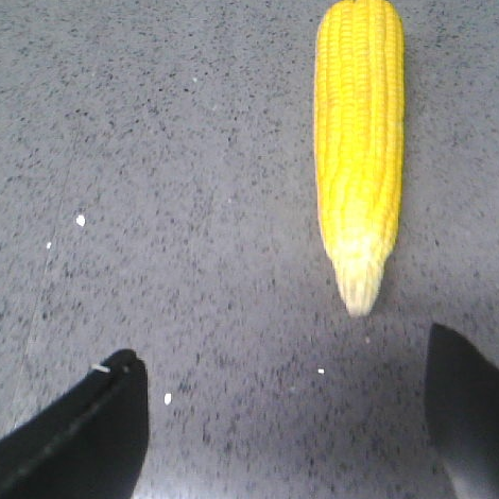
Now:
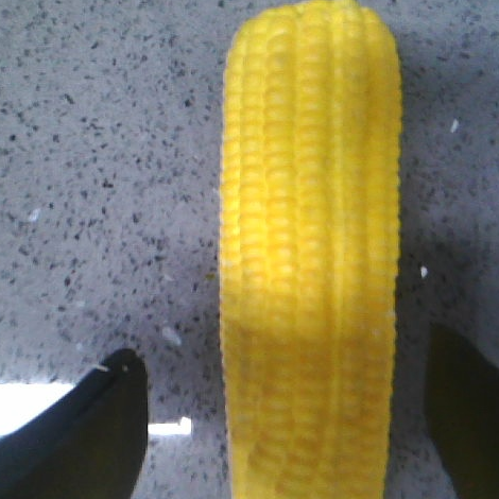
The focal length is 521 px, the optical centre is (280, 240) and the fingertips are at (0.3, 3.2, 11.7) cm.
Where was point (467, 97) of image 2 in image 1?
[440, 64]
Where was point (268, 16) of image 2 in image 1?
[339, 2]
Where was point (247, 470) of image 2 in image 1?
[329, 190]
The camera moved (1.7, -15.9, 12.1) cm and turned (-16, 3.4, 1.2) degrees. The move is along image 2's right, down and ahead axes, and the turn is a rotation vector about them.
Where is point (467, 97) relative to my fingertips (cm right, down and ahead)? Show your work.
Match in image 1: (440, 64)
Lens distortion: small
Corrected for the turn = (440, 64) rotated by (16, -3.4, -1.2) degrees = (422, -119)
Shift in y = -119 - 97 = -216 px
Pixels from centre = -119 - 240 = -359 px
Depth = (focal length * move down - pixels from centre * move ahead) / shift = (521 * (-15.9) - (-359) * 12.1) / (-216) = (-8283.9 - (-4343.9)) / (-216) = -3940 / (-216) = 18.2 cm
Right of the camera = (x - centre x) * depth / focal length = (467 - 280) * 18.2 / 521 = 6.5 cm
Down from the camera = (y - centre y) * depth / focal length = (97 - 240) * 18.2 / 521 = -5.0 cm
Offset = (right, down, depth) - fingertips = (6.5, -5.0, 18.2) - (0.3, 3.2, 11.7) = (6.2, -8.2, 6.5) cm
Between the fingers? no
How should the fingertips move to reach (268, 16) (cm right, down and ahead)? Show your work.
Match in image 1: (339, 2)
Lens distortion: small
Corrected for the turn = (339, 2) rotated by (16, -3.4, -1.2) degrees = (308, -205)
Shift in y = -205 - 16 = -221 px
Pixels from centre = -205 - 240 = -445 px
Depth = (focal length * move down - pixels from centre * move ahead) / shift = (521 * (-15.9) - (-445) * 12.1) / (-221) = (-8283.9 - (-5384.5)) / (-221) = -2899.4 / (-221) = 13.1 cm
Right of the camera = (x - centre x) * depth / focal length = (268 - 280) * 13.1 / 521 = -0.3 cm
Down from the camera = (y - centre y) * depth / focal length = (16 - 240) * 13.1 / 521 = -5.6 cm
Offset = (right, down, depth) - fingertips = (-0.3, -5.6, 13.1) - (0.3, 3.2, 11.7) = (-0.6, -8.8, 1.4) cm
Between the fingers? no
